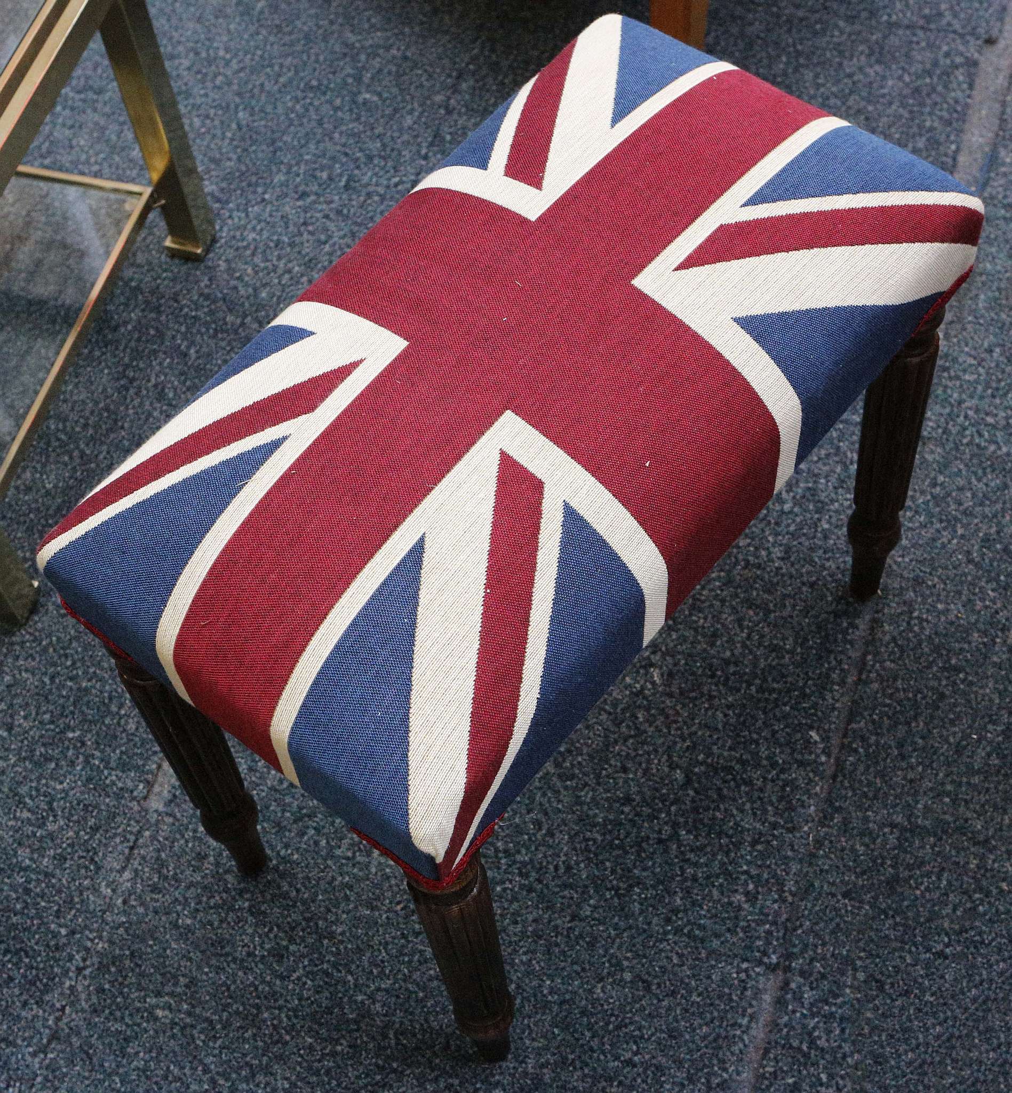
**Question:** Tell me the distance from the viewpoint to the stool. [m] Number only.
**Answer:** 1.27

**Question:** What's the depth to the spot at pixel (889, 212)? [m] Number only.
**Answer:** 1.36

**Question:** How much distance separates the camera from the spot at pixel (385, 598)? [m] Number only.
**Answer:** 1.23

**Question:** Give the depth of the spot at pixel (446, 445) relative to the camera. [m] Number only.
**Answer:** 1.28

**Question:** Check whether the distance from the camera to the spot at pixel (916, 185) is below 0.57 meters.
**Answer:** Nope

